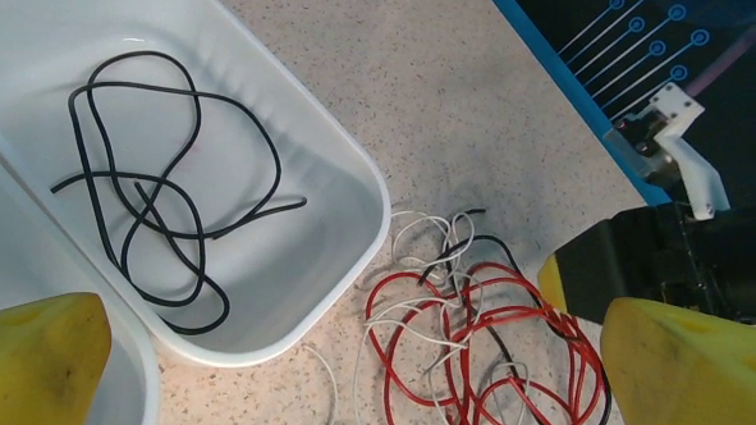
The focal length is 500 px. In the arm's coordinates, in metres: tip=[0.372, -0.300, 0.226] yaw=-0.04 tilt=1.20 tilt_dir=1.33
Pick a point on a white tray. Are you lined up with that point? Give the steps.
White tray: pixel (375, 220)
Spot straight below the gripper: below the image
Offset right in the image ≈ 0.088 m
Offset up in the image ≈ 0.120 m
Image right, in the arm's axes = (cos(yaw), sin(yaw)) = (cos(-0.04), sin(-0.04)) = (0.999, -0.040)
Image up, in the arm's axes = (-sin(yaw), cos(yaw)) = (0.040, 0.999)
Move = offset right · image right + offset up · image up = 0.088 · (0.999, -0.040) + 0.120 · (0.040, 0.999) = (0.093, 0.116) m
Goal = tip + move = (0.372, -0.300) + (0.093, 0.116) = (0.465, -0.184) m
Length of the move = √(0.093² + 0.116²) = 0.149 m
Lined up (within 0.02 m)? 0.149 ≥ 0.02, so no
